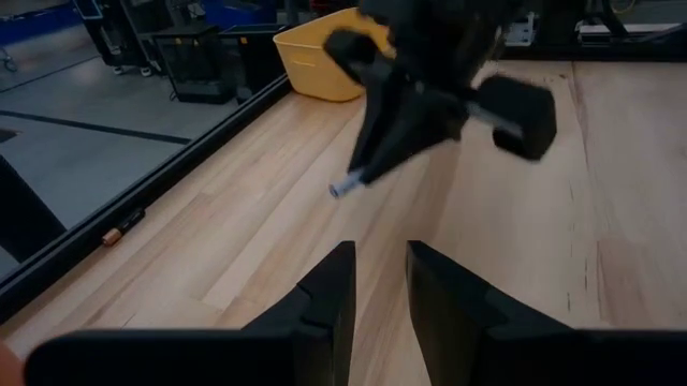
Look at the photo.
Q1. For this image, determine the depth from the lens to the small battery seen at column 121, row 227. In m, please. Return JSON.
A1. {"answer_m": 0.313}

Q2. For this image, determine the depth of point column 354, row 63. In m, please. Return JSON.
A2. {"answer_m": 0.286}

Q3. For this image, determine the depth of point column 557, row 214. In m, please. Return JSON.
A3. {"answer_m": 0.272}

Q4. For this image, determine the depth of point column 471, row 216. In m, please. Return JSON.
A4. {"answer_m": 0.283}

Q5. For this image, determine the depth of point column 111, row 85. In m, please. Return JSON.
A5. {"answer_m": 3.354}

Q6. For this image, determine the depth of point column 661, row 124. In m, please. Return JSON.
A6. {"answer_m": 0.352}

